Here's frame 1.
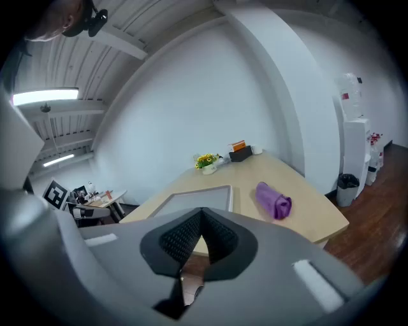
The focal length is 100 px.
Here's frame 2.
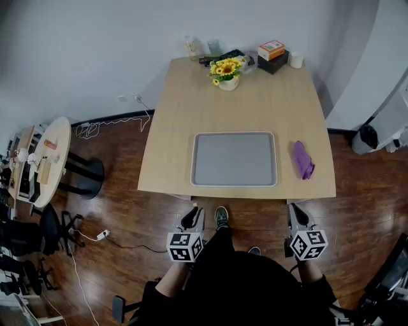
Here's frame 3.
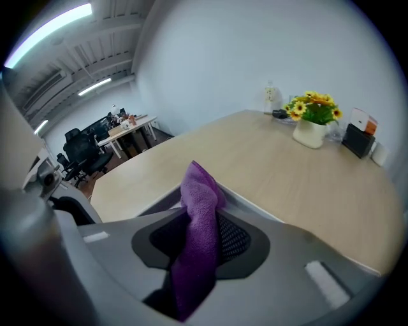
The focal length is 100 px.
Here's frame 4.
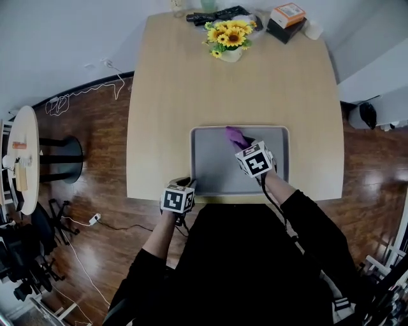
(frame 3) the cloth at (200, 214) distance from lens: 8.2 cm.
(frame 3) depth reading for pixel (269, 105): 49.6 cm.
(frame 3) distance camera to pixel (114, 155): 237.8 cm.
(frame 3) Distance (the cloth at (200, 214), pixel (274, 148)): 26.7 cm.
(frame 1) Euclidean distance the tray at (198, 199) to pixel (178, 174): 101.7 cm.
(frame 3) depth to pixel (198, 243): 7.5 cm.
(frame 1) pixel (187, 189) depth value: 64.1 cm.
